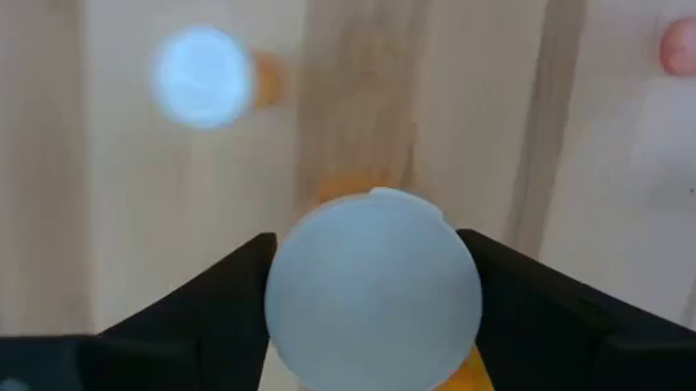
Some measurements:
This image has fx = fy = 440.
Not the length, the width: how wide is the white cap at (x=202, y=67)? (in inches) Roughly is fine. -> approximately 1 inch
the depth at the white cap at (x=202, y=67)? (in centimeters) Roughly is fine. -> approximately 11 centimeters
